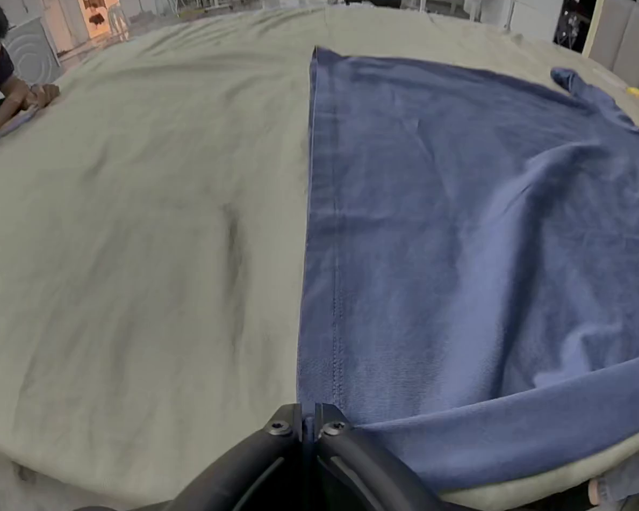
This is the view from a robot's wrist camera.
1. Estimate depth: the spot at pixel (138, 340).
Close to 13.5 centimetres.
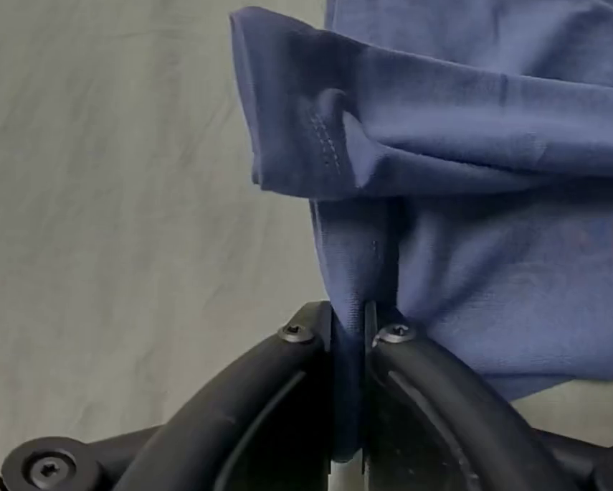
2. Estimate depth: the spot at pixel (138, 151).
Close to 15.5 centimetres.
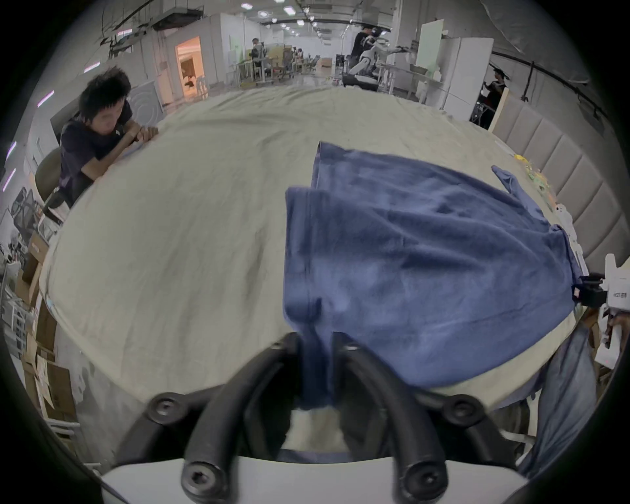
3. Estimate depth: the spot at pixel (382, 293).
Close to 15.4 centimetres.
